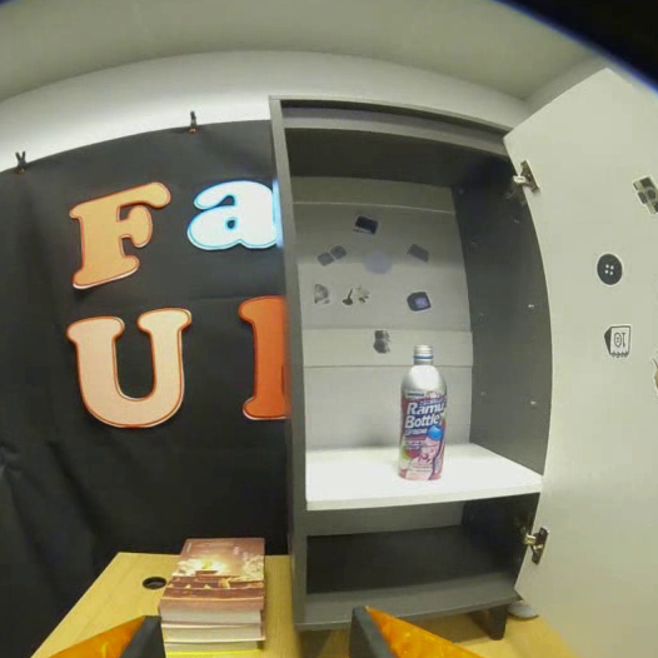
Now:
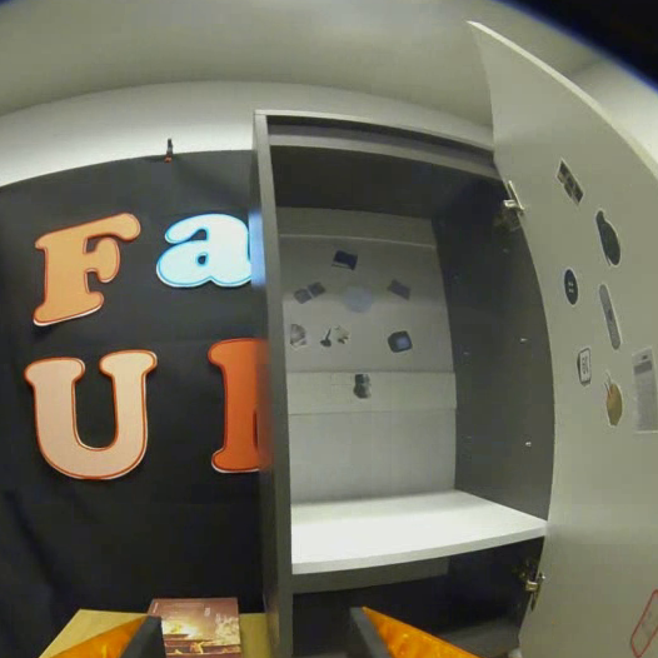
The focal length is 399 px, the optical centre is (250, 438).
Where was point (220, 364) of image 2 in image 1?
[251, 320]
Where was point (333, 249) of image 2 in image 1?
[354, 215]
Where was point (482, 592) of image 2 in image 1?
[491, 538]
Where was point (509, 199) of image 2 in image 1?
[519, 176]
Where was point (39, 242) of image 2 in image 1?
[73, 211]
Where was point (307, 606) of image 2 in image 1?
[320, 546]
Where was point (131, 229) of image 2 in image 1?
[162, 197]
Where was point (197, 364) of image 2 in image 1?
[229, 320]
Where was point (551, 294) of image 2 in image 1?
[564, 268]
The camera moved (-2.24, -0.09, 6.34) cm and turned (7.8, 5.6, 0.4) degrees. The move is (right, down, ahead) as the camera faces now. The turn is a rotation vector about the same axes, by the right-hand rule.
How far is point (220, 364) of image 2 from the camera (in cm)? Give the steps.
In image 1: (251, 320)
Lens distortion: too large to triangulate
Depth by eye ≈ 84.0 cm
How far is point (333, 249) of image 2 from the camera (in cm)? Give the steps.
In image 1: (354, 215)
Lens distortion: too large to triangulate
Depth by eye ≈ 66.5 cm
